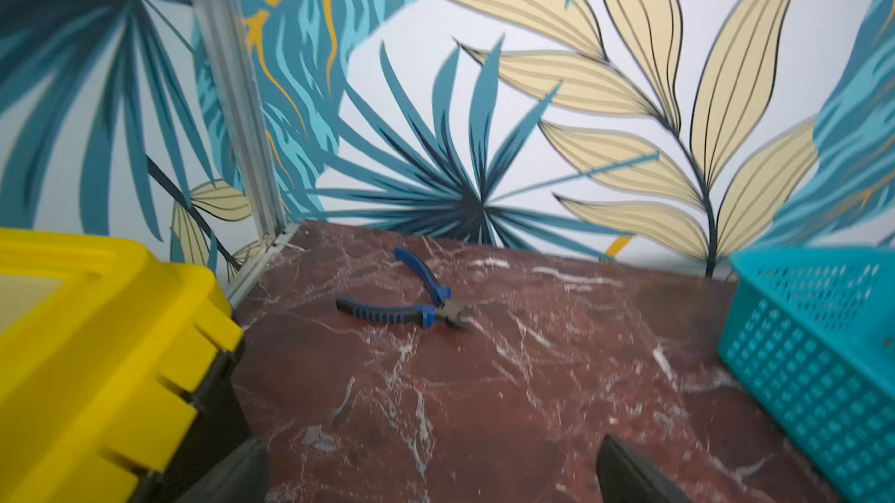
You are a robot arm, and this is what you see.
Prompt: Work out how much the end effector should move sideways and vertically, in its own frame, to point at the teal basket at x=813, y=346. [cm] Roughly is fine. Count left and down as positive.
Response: [-30, 9]

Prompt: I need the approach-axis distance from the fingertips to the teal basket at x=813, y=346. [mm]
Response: 142

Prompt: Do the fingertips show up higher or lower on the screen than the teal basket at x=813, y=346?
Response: lower

